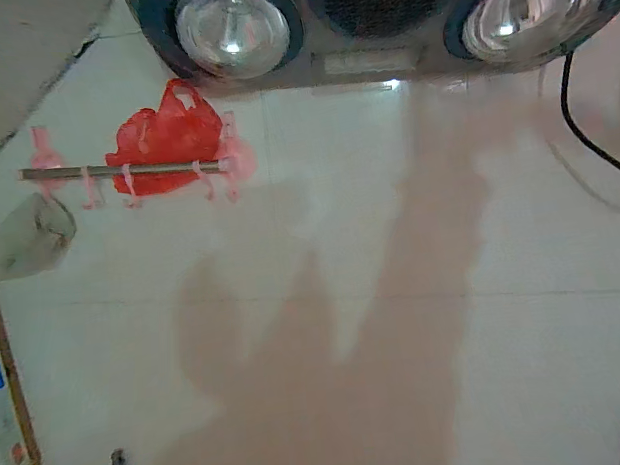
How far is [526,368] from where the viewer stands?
0.708 metres

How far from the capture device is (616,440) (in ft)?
2.062

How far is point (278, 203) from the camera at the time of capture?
0.576 meters

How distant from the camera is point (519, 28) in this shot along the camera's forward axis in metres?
0.382

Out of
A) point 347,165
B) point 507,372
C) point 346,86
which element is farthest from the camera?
point 507,372

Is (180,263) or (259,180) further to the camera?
(180,263)

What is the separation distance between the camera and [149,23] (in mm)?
355

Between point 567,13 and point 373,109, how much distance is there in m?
0.246

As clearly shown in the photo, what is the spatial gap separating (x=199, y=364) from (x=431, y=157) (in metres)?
0.613

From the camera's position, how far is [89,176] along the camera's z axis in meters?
0.519

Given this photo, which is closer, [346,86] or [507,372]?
[346,86]

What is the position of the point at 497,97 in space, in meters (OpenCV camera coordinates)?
(0.264, -0.192, 0.494)

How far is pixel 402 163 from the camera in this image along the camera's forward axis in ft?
1.854

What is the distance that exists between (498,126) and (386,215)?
20.8 centimetres

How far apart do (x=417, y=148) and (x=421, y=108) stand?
6.1 cm

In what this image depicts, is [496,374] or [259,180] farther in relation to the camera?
[496,374]

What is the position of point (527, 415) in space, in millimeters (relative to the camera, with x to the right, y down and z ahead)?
(414, 346, 703)

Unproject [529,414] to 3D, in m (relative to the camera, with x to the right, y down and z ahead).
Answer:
(0.417, 0.344, 0.701)

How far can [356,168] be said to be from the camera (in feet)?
1.875

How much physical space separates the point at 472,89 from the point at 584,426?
0.623 m

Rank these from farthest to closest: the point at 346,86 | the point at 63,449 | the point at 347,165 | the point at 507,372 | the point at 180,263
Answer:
the point at 63,449
the point at 507,372
the point at 180,263
the point at 347,165
the point at 346,86

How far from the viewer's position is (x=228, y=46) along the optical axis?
0.394 m

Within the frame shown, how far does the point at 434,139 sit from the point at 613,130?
0.251 meters
